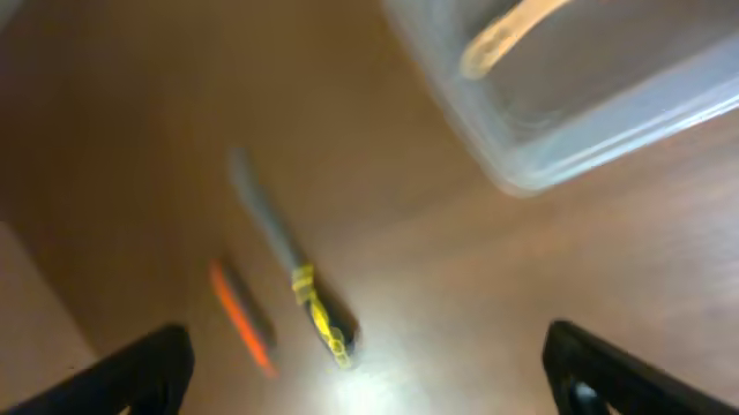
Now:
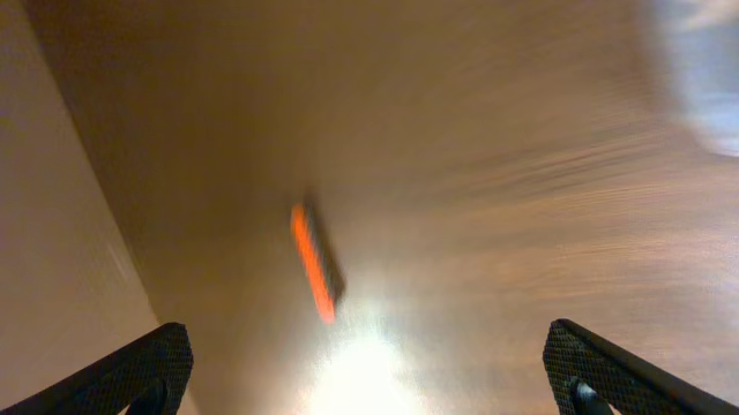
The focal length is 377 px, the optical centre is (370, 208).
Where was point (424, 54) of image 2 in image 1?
[286, 108]
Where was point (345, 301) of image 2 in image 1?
[279, 340]
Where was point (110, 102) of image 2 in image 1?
[34, 195]
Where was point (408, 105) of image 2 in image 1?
[284, 154]
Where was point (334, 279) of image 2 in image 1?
[261, 324]
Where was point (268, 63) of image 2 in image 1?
[161, 138]
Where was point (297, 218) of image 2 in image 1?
[214, 271]
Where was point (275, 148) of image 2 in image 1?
[184, 211]
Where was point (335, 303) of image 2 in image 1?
[270, 344]
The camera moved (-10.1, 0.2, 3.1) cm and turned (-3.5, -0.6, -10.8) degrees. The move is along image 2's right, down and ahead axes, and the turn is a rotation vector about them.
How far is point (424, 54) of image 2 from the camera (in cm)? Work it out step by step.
Same point in image 1: (286, 108)
Lens distortion: small
Without the rotation = (286, 108) rotated by (3.5, 0.6, 10.8) degrees = (311, 69)
Parallax in x = 311 − 424 = -113 px
Pixels from centre = 311 − 370 = -59 px
Depth = (focal length × move right − pixels from centre × move ahead) / parallax = (377 × (-10.1) − (-59) × 3.1) / (-113) = (-3807.7 − (-182.9)) / (-113) = -3624.8 / (-113) = 32.1 cm
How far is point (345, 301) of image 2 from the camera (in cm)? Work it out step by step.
Same point in image 1: (279, 340)
Lens distortion: small
Without the rotation = (279, 340) rotated by (3.5, 0.6, 10.8) degrees = (264, 296)
Parallax in x = 264 − 345 = -81 px
Pixels from centre = 264 − 370 = -106 px
Depth = (focal length × move right − pixels from centre × move ahead) / parallax = (377 × (-10.1) − (-106) × 3.1) / (-81) = (-3807.7 − (-328.6)) / (-81) = -3479.1 / (-81) = 43.0 cm
